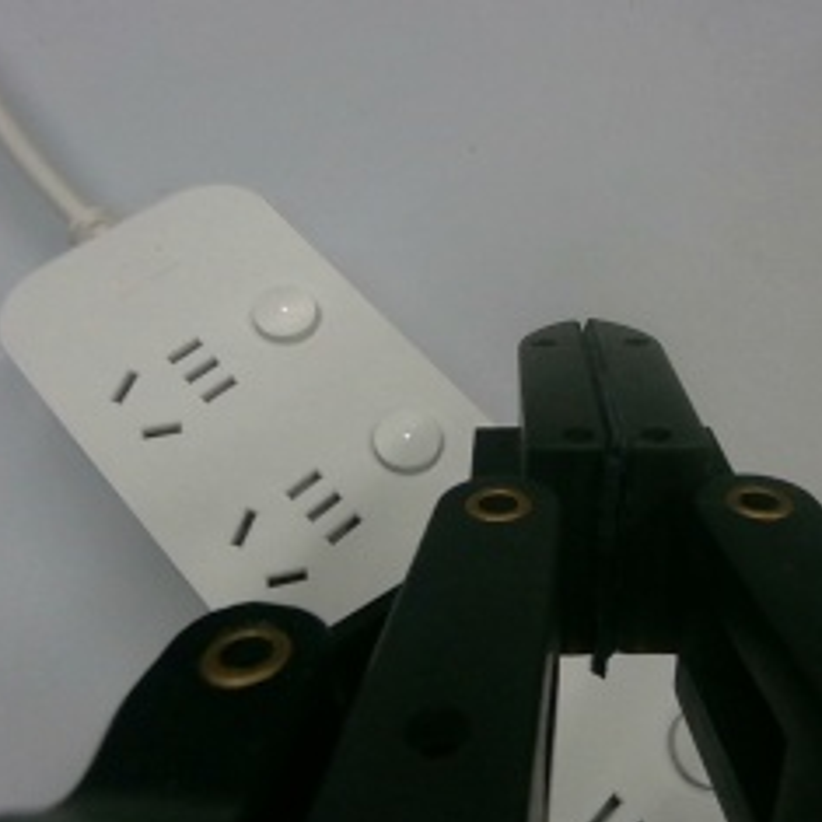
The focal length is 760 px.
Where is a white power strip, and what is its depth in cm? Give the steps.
Position in the image: (267, 421)
Opposite edges: (134, 509), (351, 291)
Apparent size = sqrt((351 - 134)^2 + (509 - 291)^2) = 308 px
Actual size: about 6.6 cm
Distance from the camera = focal length * actual size / apparent size = 760 * 6.6 / 308 = 16.3 cm
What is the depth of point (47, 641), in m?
0.165
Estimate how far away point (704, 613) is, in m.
0.077
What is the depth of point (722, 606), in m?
0.071
